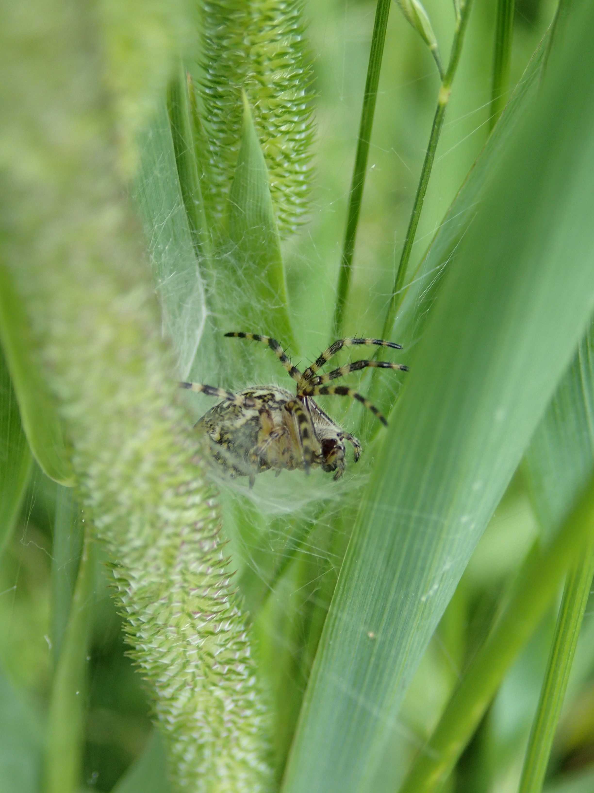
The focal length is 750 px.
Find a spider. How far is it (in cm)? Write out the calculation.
Position in the image: (284, 416)
Edges: (211, 446), (406, 369)
Apparent span = √((406 - 211)² + (446 - 369)²) = 210 px
Actual span ≈ 1.8 cm
Depth = focal length × actual span / apparent span = 750 × 1.8 / 210 = 6.4 cm
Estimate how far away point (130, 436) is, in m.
0.032
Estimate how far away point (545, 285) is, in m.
0.031
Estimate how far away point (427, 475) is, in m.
0.035
